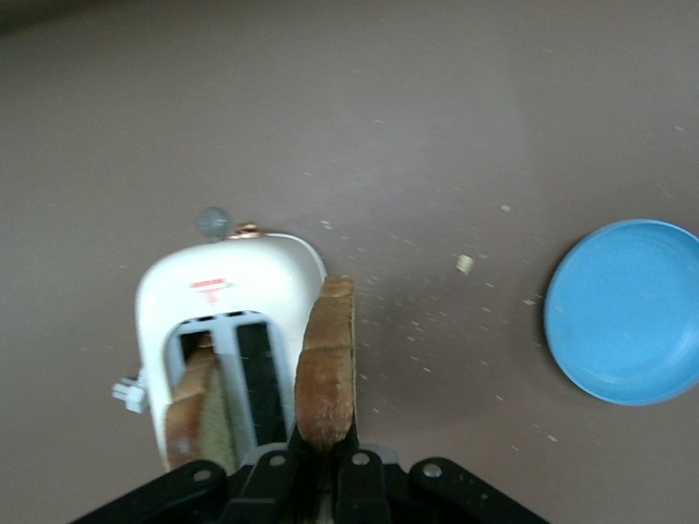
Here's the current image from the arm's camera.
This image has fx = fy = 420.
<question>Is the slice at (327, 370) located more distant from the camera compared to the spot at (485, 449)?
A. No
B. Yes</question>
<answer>A. No</answer>
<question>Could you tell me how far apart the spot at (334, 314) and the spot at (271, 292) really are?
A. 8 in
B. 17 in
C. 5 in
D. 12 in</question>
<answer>C. 5 in</answer>
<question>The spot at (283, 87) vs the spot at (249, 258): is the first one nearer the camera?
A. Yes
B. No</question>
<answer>B. No</answer>
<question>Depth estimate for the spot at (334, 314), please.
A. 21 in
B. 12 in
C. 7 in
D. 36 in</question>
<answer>C. 7 in</answer>
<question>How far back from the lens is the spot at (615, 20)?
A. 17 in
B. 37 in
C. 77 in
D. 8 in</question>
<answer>A. 17 in</answer>
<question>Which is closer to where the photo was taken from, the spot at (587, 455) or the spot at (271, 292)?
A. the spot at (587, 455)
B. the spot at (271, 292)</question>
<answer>B. the spot at (271, 292)</answer>
